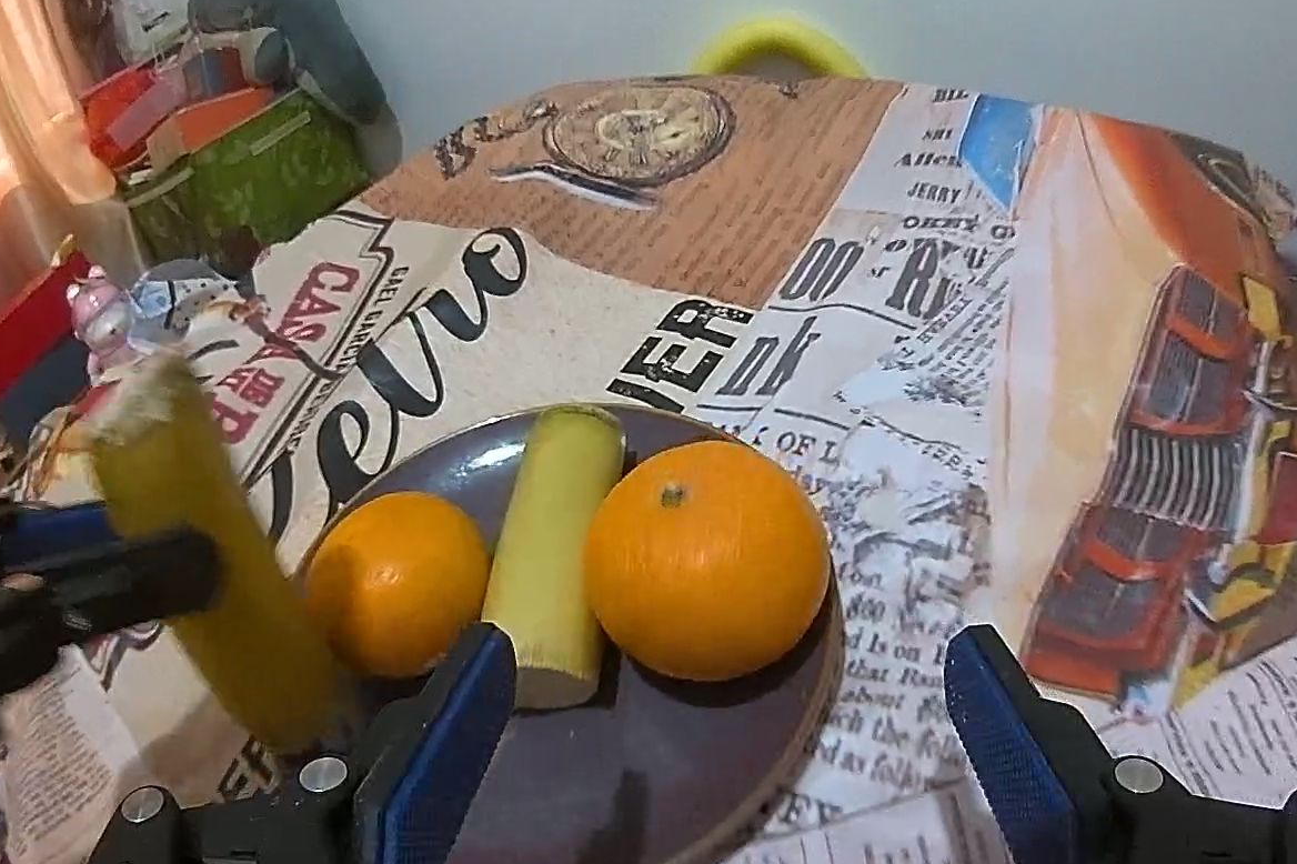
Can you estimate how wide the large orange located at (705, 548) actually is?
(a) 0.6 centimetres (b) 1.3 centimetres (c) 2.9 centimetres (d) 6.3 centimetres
d
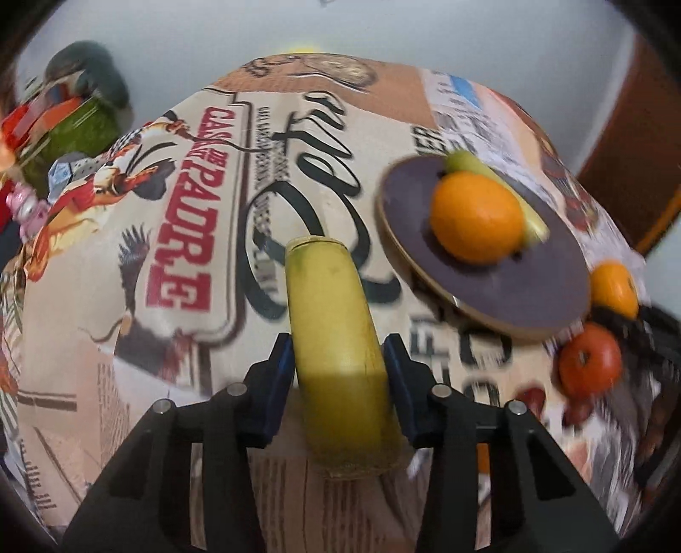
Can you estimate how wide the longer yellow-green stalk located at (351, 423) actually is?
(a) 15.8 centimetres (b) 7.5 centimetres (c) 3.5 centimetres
c
